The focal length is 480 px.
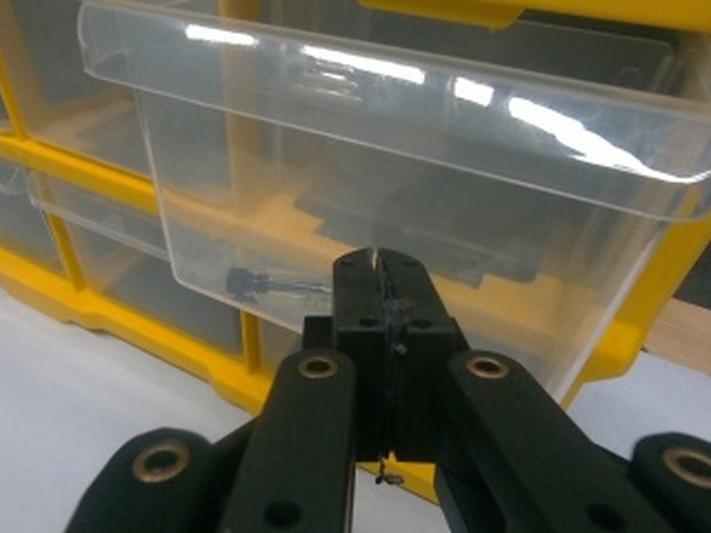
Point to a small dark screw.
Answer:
(261,280)

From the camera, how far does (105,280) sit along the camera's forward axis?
0.852 ft

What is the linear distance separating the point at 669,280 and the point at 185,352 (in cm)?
21.2

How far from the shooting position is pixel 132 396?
0.251 meters

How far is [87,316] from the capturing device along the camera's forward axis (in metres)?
0.267

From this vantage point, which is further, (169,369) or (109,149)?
(169,369)

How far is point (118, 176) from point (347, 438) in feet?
0.589

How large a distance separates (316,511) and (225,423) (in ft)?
0.702

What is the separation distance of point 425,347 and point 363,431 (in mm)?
18

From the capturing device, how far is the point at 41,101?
0.636 feet

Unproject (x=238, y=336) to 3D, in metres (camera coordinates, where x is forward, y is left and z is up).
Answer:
(0.232, 0.057, -0.034)

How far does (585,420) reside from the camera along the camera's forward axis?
0.267 metres

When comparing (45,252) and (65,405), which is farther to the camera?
(45,252)

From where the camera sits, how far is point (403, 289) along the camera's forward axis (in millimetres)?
94

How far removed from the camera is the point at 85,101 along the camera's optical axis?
184 millimetres

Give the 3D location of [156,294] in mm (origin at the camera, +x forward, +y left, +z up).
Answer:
(246, 104, -14)

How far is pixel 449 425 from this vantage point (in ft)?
0.250

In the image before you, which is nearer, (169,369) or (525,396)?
(525,396)
